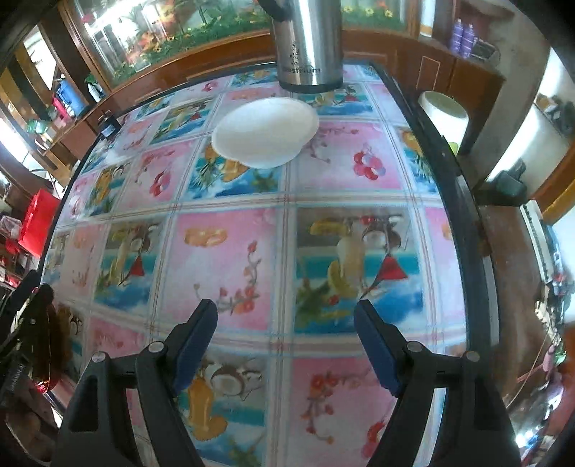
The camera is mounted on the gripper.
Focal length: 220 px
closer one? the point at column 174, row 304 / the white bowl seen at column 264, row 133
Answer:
the point at column 174, row 304
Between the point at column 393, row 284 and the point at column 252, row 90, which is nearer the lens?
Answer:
the point at column 393, row 284
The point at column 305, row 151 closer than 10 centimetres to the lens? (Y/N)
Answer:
N
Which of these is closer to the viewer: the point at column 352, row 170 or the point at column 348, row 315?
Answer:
the point at column 348, row 315
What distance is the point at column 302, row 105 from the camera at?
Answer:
24.4 centimetres
